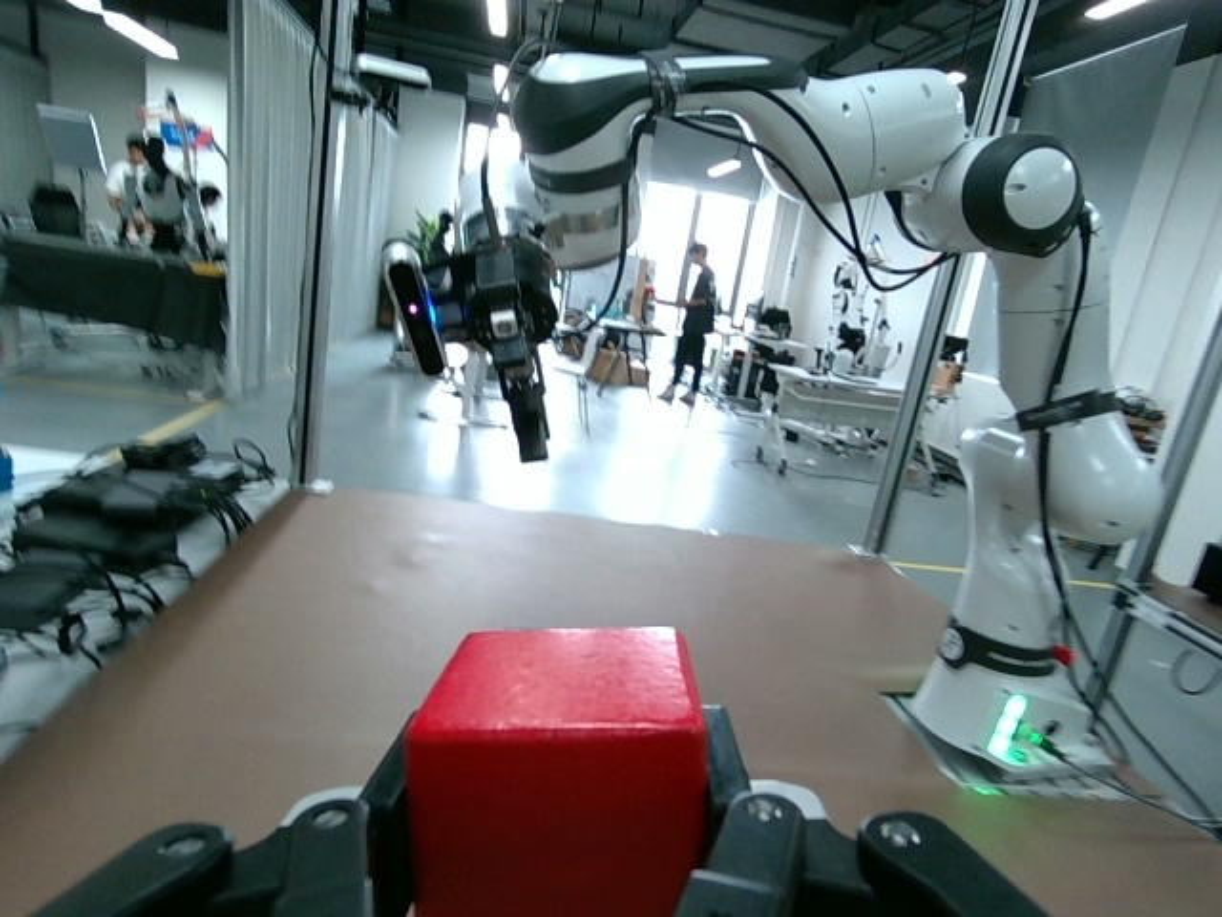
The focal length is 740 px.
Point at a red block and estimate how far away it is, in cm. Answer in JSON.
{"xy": [558, 759], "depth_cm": 12.0}
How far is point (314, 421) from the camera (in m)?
1.411
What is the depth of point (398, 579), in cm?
110.7
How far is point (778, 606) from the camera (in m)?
1.252
